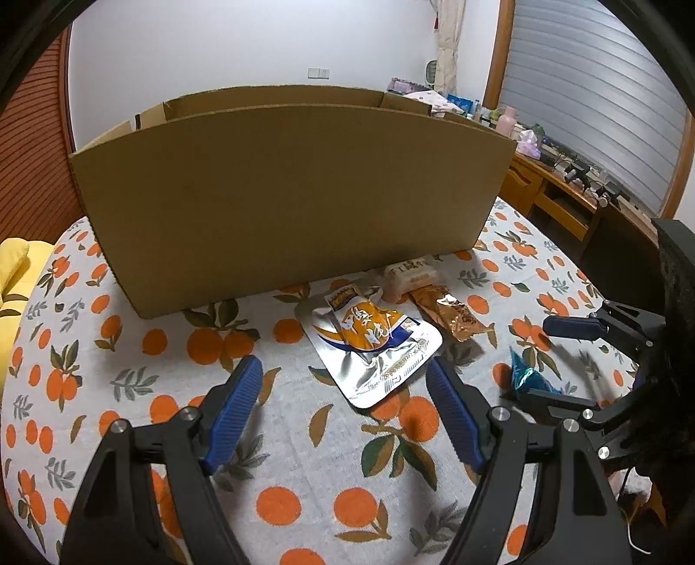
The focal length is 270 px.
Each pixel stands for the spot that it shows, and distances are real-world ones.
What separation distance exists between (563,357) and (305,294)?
222mm

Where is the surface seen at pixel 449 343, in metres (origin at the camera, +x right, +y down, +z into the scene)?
(0.070, 0.037, 0.169)

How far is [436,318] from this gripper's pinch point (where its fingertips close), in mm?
73

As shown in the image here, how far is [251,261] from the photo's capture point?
15.7 cm

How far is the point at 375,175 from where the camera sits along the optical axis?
145 mm

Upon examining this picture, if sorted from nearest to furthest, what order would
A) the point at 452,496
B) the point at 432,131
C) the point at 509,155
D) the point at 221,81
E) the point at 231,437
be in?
the point at 231,437 < the point at 452,496 < the point at 432,131 < the point at 509,155 < the point at 221,81

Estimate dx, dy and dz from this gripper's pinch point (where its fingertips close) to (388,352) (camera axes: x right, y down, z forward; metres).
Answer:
(0.025, 0.002, 0.019)

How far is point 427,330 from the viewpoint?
6.10 inches

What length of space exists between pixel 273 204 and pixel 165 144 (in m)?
0.066

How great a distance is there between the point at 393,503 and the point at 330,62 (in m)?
2.274

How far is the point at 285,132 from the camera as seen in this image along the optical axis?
10.6cm

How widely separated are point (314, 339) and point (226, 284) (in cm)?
6.7

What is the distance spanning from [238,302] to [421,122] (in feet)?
0.532

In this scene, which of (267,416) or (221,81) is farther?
(221,81)

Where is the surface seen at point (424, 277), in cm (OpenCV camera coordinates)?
(5.8, -0.9, 19.3)

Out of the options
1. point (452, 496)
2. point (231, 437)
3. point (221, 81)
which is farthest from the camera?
point (221, 81)

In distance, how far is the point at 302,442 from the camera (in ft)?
0.378

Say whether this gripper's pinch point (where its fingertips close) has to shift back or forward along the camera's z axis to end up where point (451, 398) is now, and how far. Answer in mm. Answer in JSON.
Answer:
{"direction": "back", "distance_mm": 48}

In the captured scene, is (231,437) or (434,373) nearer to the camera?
(231,437)

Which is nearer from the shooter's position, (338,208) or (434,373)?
(434,373)

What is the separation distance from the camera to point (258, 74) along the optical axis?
135.1 centimetres

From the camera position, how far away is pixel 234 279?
161 millimetres

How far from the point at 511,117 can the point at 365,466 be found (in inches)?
73.56

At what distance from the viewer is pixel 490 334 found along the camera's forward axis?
0.584 feet

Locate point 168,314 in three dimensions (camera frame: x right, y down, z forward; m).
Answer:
(-0.123, 0.018, 0.156)

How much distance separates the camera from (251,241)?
0.478ft

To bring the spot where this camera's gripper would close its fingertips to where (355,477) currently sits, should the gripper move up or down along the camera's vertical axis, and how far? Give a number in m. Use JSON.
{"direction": "down", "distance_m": 0.056}
